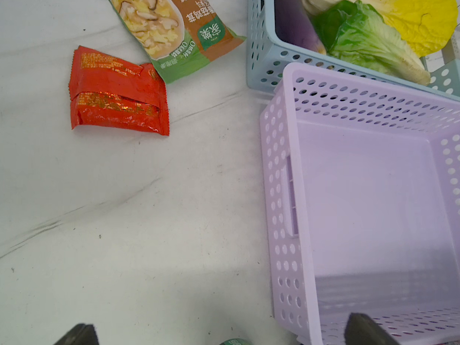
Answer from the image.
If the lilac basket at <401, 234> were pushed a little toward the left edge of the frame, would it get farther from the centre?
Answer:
no
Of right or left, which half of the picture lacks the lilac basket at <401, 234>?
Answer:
left
